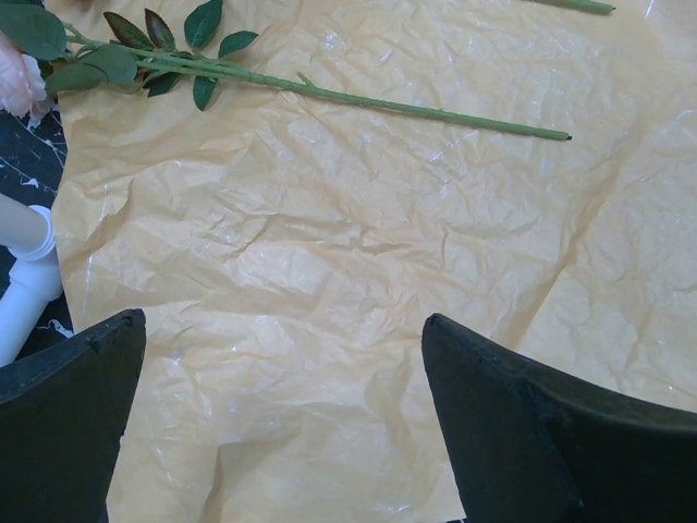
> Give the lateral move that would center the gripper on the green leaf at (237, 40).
Left 1.3 inches
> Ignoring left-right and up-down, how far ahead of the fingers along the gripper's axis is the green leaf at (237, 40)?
9.5 inches
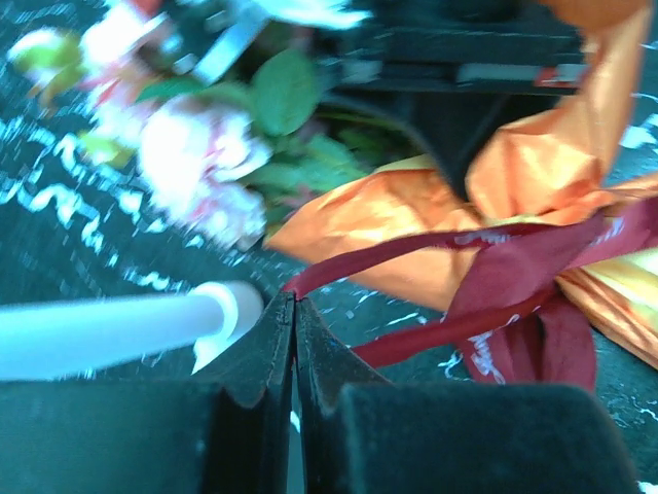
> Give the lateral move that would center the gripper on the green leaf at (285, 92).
Left 0.2 inches
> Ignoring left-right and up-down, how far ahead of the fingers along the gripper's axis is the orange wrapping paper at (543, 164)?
2.8 inches
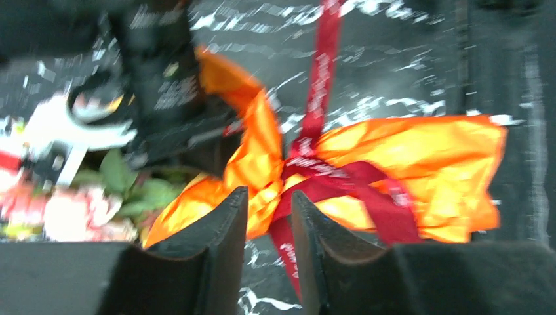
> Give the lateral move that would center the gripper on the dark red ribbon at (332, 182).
Right 2.2 inches
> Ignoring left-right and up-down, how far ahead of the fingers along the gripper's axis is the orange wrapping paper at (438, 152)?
3.2 inches
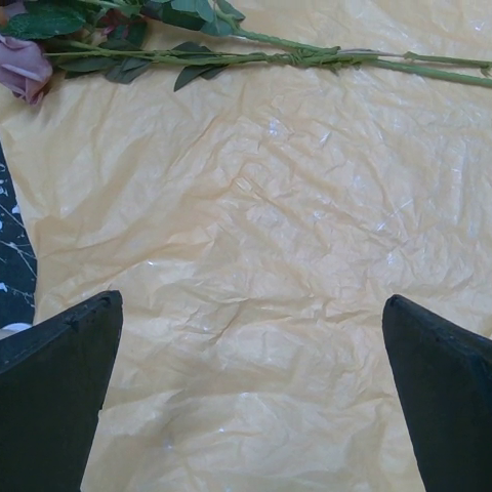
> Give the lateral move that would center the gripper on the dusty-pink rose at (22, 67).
Left 6.3 inches
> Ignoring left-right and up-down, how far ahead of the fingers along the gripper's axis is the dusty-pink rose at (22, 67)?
8.2 inches
